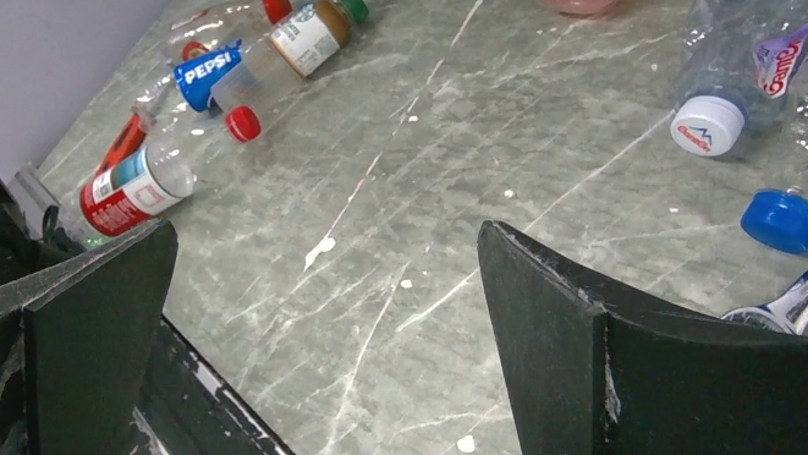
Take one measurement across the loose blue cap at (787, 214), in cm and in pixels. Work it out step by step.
Actual size ~ 2.9 cm
Endpoints: (771, 247), (798, 195)
Apparent size = sqrt((798 - 771)**2 + (247 - 195)**2) = 59 px
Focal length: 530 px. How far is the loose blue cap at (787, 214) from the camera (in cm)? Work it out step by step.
Distance from the camera = focal length * actual size / apparent size = 530 * 2.9 / 59 = 26.1 cm
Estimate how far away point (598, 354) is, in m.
0.078
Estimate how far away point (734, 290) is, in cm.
27.6
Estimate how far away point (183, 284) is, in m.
0.478
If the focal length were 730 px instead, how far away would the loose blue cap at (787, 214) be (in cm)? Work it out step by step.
Distance from the camera = focal length * actual size / apparent size = 730 * 2.9 / 59 = 35.9 cm
